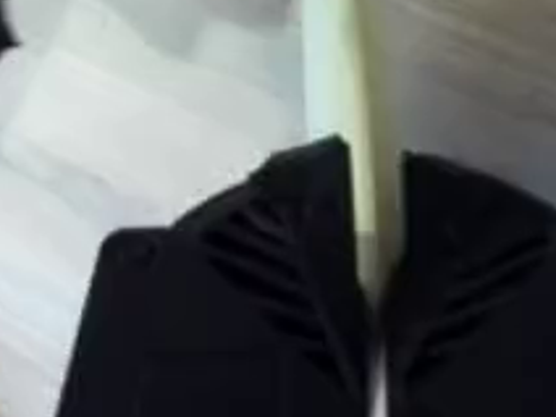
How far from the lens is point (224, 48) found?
1.012 ft

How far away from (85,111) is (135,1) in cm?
5.4

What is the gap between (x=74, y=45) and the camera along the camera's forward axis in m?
0.35

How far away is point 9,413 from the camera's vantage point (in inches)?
18.37

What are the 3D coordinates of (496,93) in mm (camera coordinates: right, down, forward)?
(61, -32, 261)

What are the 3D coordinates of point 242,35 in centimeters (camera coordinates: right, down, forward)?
(-1.1, -5.5, 30.2)

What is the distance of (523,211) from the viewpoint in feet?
0.52

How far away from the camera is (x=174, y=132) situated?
337 mm

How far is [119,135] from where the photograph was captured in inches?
13.91

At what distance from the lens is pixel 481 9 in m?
0.25

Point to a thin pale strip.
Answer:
[342, 74]

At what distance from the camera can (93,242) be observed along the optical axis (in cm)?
38.5
